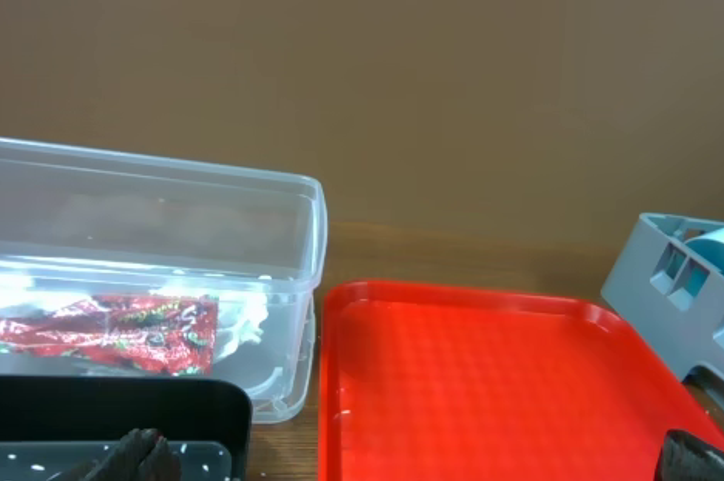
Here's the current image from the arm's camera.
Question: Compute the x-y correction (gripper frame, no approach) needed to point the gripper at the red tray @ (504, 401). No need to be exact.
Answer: 0.07 m right, 0.18 m down

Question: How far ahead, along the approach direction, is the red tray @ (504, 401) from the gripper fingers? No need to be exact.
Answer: 0.23 m

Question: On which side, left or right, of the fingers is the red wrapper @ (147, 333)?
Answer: Left

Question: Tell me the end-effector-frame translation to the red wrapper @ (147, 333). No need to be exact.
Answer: 0.17 m left, 0.10 m down, 0.20 m forward

